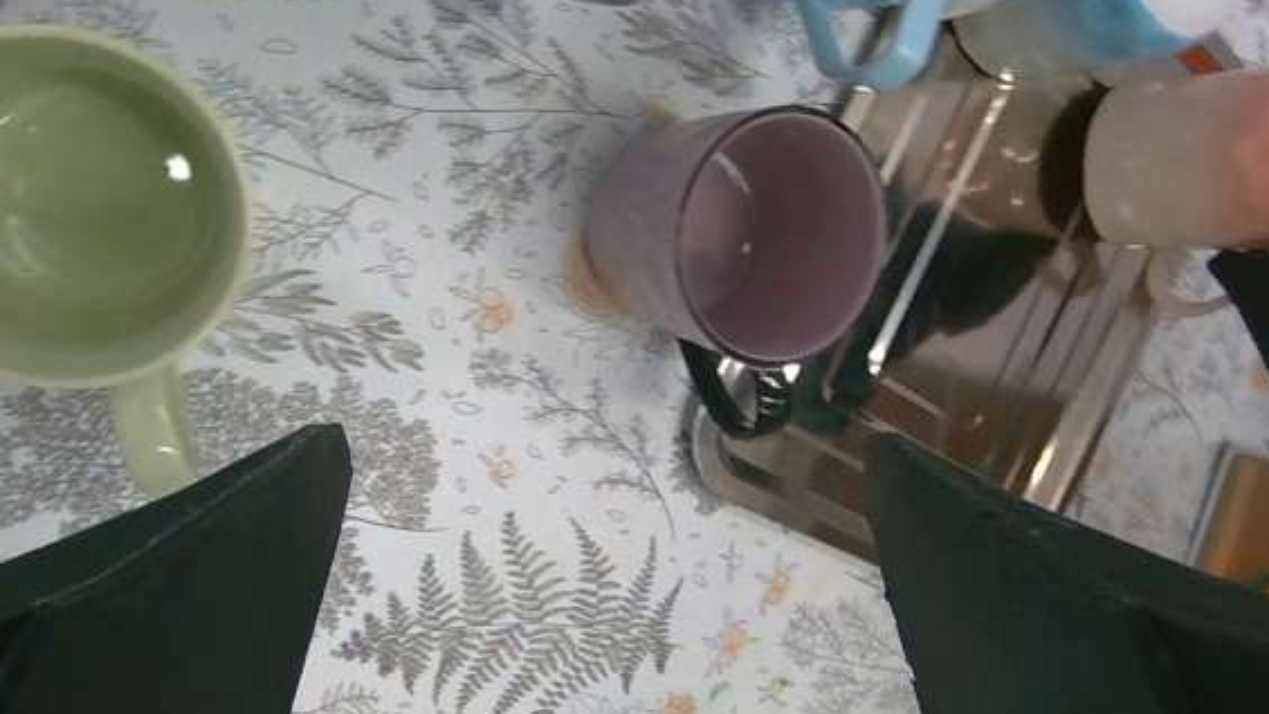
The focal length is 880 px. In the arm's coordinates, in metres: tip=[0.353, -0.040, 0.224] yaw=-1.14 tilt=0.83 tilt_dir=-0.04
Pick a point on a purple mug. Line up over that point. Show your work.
Purple mug: pixel (735, 230)
Spot straight below the gripper: (365, 310)
Offset right in the image ≈ 0.157 m
Offset up in the image ≈ 0.028 m
Image right, in the arm's axes = (cos(yaw), sin(yaw)) = (cos(-1.14), sin(-1.14)) = (0.418, -0.909)
Image up, in the arm's axes = (-sin(yaw), cos(yaw)) = (0.909, 0.418)
Move = offset right × image right + offset up × image up = 0.157 × (0.418, -0.909) + 0.028 × (0.909, 0.418) = (0.091, -0.131) m
Target = tip + move = (0.353, -0.040) + (0.091, -0.131) = (0.444, -0.171) m
Distance to move = √(0.091² + (-0.131)²) = 0.160 m
Already lined up (within 0.02 m)? 0.160 ≥ 0.02, so no
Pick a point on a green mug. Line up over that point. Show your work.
Green mug: pixel (77, 176)
Spot straight below the gripper: (365, 310)
Offset right in the image ≈ -0.091 m
Offset up in the image ≈ 0.049 m
Image right, in the arm's axes = (cos(yaw), sin(yaw)) = (cos(-1.14), sin(-1.14)) = (0.418, -0.909)
Image up, in the arm's axes = (-sin(yaw), cos(yaw)) = (0.909, 0.418)
Move = offset right × image right + offset up × image up = -0.091 × (0.418, -0.909) + 0.049 × (0.909, 0.418) = (0.007, 0.103) m
Target = tip + move = (0.353, -0.040) + (0.007, 0.103) = (0.360, 0.063) m
Distance to move = √(0.007² + 0.103²) = 0.103 m
Already lined up (within 0.02 m)? 0.103 ≥ 0.02, so no
